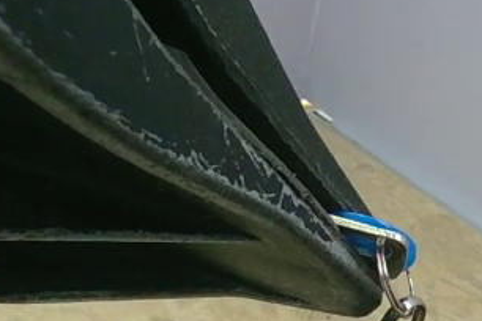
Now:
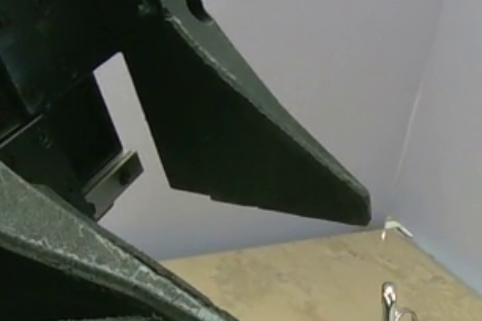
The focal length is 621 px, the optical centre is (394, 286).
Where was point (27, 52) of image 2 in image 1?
moved
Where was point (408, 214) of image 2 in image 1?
[325, 96]
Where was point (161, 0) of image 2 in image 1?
moved
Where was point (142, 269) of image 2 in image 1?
moved
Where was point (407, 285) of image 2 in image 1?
hidden
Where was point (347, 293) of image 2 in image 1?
hidden
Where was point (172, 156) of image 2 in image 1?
moved
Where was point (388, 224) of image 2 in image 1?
[303, 106]
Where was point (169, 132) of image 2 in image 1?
moved
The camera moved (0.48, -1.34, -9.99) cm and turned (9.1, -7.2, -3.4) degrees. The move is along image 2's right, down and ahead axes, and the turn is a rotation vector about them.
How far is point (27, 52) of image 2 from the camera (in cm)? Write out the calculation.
Same point in image 1: it moved, so can't triangulate
Estimated depth ≈ 16.0 cm
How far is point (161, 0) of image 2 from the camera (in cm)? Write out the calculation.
Same point in image 1: it moved, so can't triangulate
Estimated depth ≈ 17.2 cm
